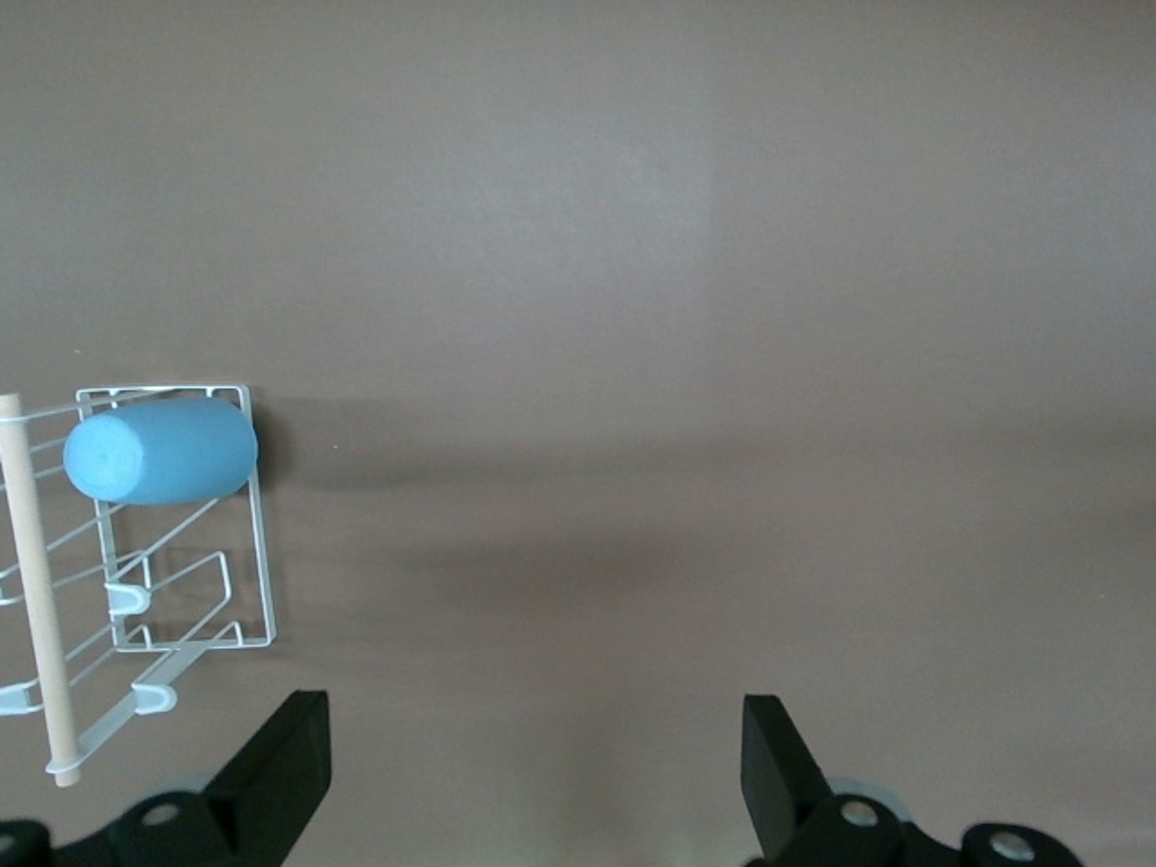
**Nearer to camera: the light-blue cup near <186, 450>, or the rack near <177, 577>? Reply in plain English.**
It's the light-blue cup.

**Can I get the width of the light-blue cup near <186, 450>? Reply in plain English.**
roughly 0.067 metres

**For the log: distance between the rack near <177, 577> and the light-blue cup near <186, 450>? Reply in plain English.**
Approximately 0.193 metres.

